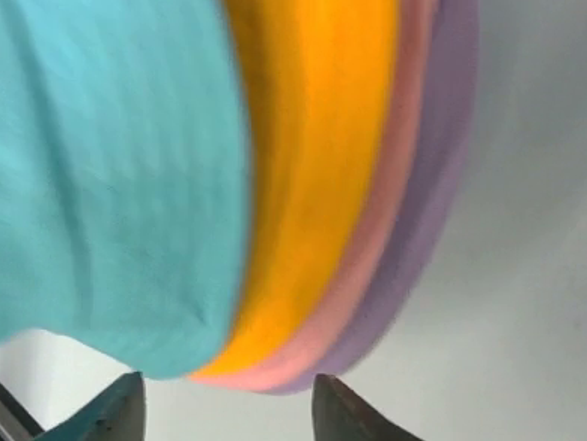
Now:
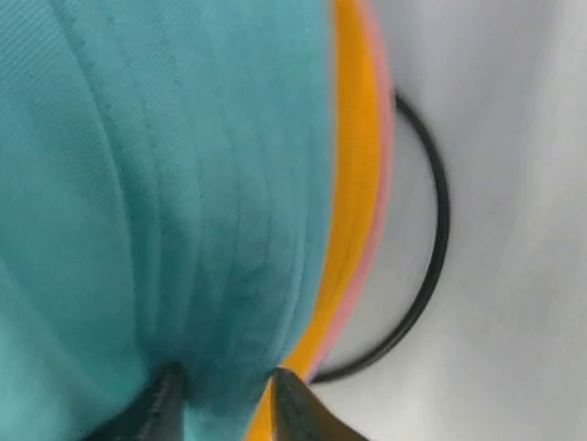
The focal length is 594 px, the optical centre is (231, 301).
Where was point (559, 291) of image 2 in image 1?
[538, 252]
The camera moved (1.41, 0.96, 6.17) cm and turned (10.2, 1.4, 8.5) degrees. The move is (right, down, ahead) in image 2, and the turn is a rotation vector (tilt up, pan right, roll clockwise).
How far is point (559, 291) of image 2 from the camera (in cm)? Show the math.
Match in image 1: (538, 252)
Lens distortion: small
Corrected for the turn = (538, 252) rotated by (-10.2, -1.4, -8.5) degrees = (516, 314)
Shift in x = 516 - 559 = -43 px
Pixels from centre = 516 - 231 = 285 px
Depth = (focal length * move right - pixels from centre * move ahead) / shift = (594 * 1.41 - 285 * 6.17) / (-43) = (837.54 - 1758.45) / (-43) = -920.91 / (-43) = 21.4 cm
